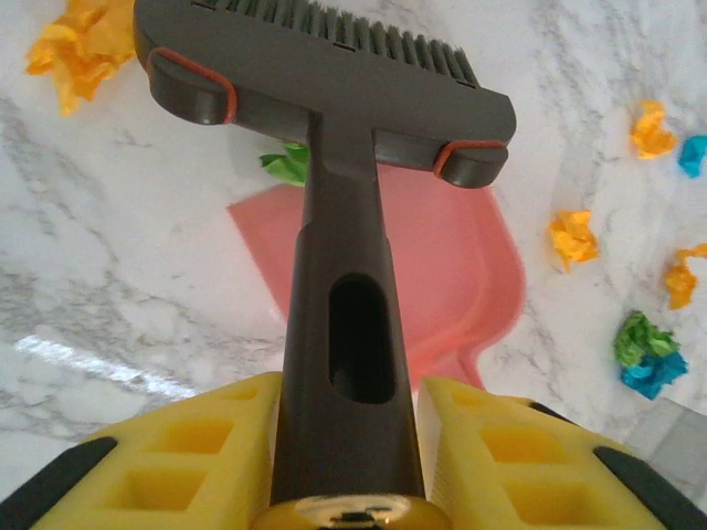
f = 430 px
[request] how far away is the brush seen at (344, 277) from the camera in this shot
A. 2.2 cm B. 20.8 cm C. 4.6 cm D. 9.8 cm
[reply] D. 9.8 cm
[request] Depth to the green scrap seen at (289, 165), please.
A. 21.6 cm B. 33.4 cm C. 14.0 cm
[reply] A. 21.6 cm
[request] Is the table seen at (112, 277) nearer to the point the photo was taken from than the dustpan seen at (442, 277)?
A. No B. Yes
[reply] B. Yes
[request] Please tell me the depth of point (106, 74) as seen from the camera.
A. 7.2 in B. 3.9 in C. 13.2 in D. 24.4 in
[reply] A. 7.2 in
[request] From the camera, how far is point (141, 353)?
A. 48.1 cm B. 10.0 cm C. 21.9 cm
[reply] C. 21.9 cm
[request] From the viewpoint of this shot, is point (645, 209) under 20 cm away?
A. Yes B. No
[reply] B. No
